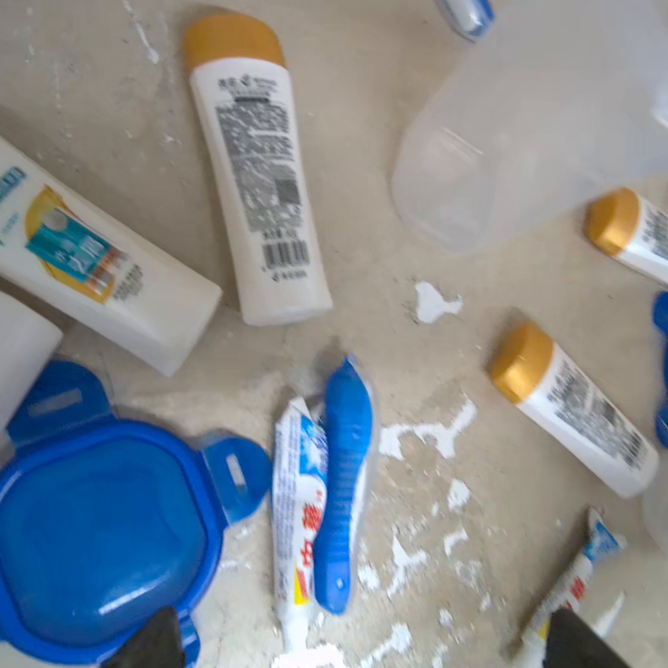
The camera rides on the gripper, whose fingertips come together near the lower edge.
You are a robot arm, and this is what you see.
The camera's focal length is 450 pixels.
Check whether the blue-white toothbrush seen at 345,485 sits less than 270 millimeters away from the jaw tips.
yes

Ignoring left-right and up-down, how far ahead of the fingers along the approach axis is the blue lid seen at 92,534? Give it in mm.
68 millimeters more.

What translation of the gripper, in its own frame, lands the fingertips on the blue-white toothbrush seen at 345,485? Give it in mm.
Go 9 millimeters to the left, 43 millimeters down and 100 millimeters forward.

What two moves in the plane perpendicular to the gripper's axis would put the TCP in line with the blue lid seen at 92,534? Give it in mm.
In gripper coordinates, pointing the fingers straight at the blue lid seen at 92,534 calls for a shift of 104 millimeters to the left and 39 millimeters down.

